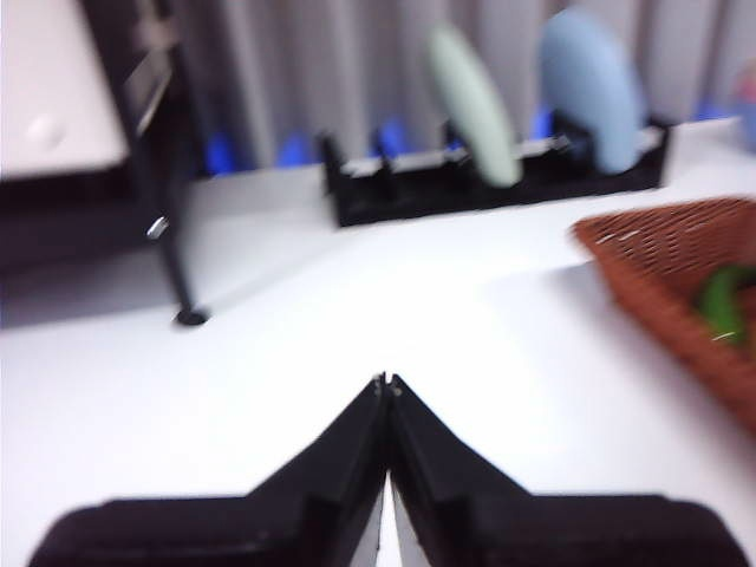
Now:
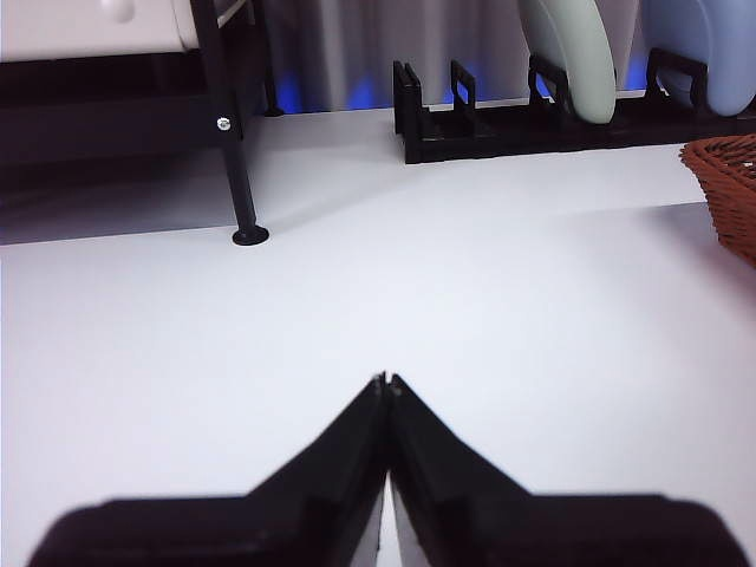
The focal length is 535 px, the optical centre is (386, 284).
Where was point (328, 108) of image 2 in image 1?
[260, 165]
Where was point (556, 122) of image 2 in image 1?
[468, 185]
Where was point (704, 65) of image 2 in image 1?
[594, 131]
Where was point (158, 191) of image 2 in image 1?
[94, 271]
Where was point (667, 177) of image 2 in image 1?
[568, 236]
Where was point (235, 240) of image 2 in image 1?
[177, 322]
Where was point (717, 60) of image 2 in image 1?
[605, 128]
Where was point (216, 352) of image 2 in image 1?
[166, 448]
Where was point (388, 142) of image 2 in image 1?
[319, 204]
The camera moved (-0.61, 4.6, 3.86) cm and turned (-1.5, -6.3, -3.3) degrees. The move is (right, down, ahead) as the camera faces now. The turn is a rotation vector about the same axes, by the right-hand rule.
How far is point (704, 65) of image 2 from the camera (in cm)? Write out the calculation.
Match in image 1: (594, 131)
Lens distortion: small
With the camera's turn undone = (594, 131) rotated by (1.5, 6.3, 3.3) degrees = (677, 122)
Shift in y = 122 - 65 = 57 px
Pixels from centre = 122 - 284 = -162 px
Depth = (focal length * move down - pixels from centre * move ahead) / shift = (535 * 4.6 - (-162) * 3.86) / 57 = (2461 - (-625.32)) / 57 = 3086.32 / 57 = 54.1 cm
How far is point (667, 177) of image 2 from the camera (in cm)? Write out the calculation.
Match in image 1: (568, 236)
Lens distortion: small
With the camera's turn undone = (568, 236) rotated by (1.5, 6.3, 3.3) degrees = (640, 232)
Shift in y = 232 - 177 = 55 px
Pixels from centre = 232 - 284 = -52 px
Depth = (focal length * move down - pixels from centre * move ahead) / shift = (535 * 4.6 - (-52) * 3.86) / 55 = (2461 - (-200.72)) / 55 = 2661.72 / 55 = 48.4 cm
